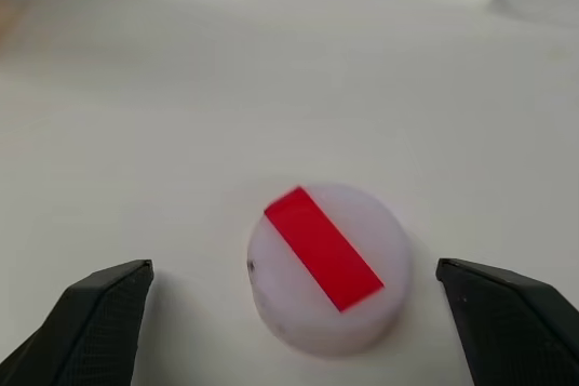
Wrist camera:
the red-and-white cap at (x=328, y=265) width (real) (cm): 4
